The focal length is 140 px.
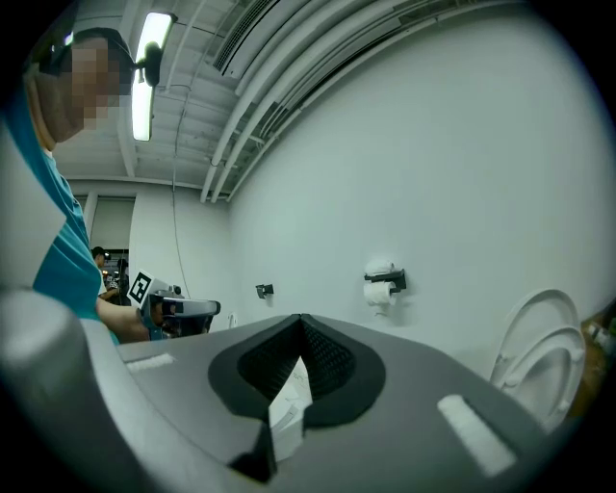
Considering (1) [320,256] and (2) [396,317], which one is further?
(1) [320,256]

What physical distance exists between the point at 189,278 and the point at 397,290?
92.09 inches

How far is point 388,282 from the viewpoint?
0.570 meters

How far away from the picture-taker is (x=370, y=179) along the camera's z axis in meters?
0.714

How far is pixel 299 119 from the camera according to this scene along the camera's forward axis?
1.126 meters

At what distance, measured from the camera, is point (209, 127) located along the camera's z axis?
1.246 meters

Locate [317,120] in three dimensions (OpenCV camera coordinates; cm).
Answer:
(9.6, -100.7, 97.7)

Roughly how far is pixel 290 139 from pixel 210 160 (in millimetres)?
1055

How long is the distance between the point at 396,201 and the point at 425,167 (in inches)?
8.75

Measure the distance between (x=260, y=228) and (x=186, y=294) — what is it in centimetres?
141.8

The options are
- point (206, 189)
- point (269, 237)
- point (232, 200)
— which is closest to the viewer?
point (269, 237)

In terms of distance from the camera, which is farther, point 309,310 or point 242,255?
point 242,255

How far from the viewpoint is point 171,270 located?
5.139 feet

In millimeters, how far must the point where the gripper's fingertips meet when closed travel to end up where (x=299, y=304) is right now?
1064

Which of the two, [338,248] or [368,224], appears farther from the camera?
[338,248]

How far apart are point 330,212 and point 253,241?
108.4 cm

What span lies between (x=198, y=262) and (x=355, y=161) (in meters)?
2.272

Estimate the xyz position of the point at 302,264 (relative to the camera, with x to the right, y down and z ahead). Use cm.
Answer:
(-2.0, 15.2, 106.6)

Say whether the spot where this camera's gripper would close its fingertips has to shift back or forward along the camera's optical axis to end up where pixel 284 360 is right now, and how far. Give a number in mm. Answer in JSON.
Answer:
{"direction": "back", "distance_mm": 28}

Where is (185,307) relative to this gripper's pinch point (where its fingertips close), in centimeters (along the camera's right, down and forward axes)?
(-18.5, 4.9, 7.5)

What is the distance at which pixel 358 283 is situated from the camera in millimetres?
758

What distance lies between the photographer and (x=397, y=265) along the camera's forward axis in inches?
24.36

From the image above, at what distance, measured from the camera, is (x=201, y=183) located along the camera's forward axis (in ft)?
6.661

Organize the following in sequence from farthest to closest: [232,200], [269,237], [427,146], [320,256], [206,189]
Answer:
[232,200], [206,189], [269,237], [320,256], [427,146]

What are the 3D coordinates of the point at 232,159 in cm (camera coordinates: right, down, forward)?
(-84.9, -98.5, 144.9)

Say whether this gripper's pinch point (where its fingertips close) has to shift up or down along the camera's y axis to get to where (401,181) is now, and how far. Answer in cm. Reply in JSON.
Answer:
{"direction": "up", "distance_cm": 35.6}

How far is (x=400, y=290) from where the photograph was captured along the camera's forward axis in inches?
21.91
